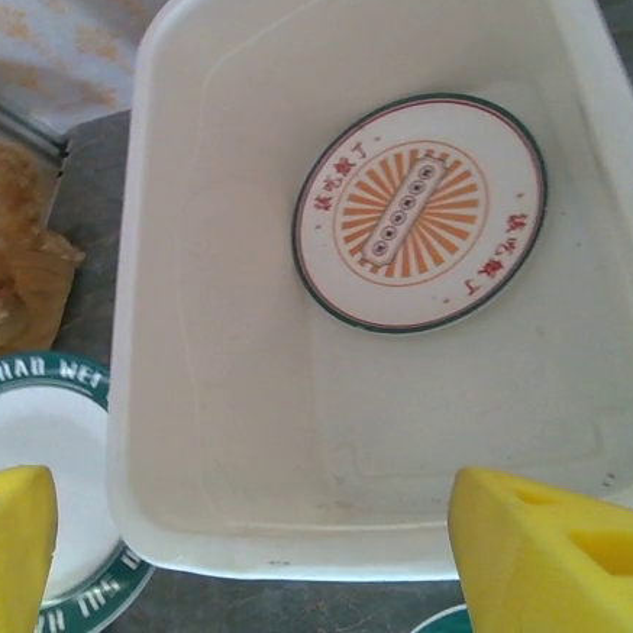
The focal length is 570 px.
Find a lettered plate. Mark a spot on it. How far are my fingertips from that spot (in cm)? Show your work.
Where the fingertips would meet: pixel (254, 493), depth ~ 9.3 cm
Lettered plate: pixel (422, 209), depth ~ 38.8 cm
Ahead = object depth - fingertip depth = 38.8 - 9.3 = 29.5 cm
Right of the fingertips ~ 11.6 cm
Down from the fingertips ~ -8.4 cm
Total distance = sqrt(ahead**2 + right**2 + down**2) = sqrt(29.5**2 + 11.6**2 + (-8.4)**2) = 32.8 cm
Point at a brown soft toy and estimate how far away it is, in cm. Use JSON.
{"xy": [25, 264], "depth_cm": 55.5}
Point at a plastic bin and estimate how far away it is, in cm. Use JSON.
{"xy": [290, 443], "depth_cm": 34.7}
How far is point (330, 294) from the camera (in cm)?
39.5
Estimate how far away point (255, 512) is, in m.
0.296
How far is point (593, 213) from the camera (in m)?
0.328
